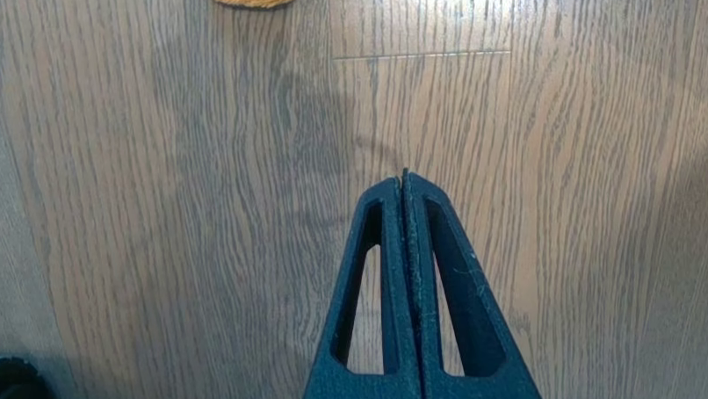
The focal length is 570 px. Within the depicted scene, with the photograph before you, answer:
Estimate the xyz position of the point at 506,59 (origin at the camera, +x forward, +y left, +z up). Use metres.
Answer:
(0.412, -0.109, 0.102)

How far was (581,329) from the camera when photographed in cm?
48.6

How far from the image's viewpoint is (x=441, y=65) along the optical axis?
0.413 metres

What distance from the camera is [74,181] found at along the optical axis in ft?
1.442

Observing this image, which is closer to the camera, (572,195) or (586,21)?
(586,21)

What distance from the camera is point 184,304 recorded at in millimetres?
475

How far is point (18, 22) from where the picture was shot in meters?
0.400

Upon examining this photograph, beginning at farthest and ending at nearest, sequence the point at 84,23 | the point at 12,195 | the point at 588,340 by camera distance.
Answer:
the point at 588,340, the point at 12,195, the point at 84,23

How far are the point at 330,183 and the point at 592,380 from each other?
0.980 ft

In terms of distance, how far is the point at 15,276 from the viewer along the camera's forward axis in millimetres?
467

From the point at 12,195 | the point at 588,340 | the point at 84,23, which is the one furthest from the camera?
the point at 588,340

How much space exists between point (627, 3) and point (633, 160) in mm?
116

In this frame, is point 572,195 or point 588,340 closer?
point 572,195

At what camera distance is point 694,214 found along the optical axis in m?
0.453

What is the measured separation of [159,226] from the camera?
45.1cm

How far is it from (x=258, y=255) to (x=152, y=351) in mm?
136

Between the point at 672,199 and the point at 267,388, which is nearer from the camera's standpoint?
the point at 672,199

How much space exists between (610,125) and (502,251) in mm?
127

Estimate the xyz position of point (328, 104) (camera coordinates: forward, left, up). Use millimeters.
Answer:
(421, 20, 71)

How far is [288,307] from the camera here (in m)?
0.476

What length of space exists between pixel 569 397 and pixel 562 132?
0.813ft

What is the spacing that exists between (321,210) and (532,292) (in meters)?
0.191

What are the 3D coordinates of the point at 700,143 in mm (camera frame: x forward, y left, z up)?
(434, -266, 43)
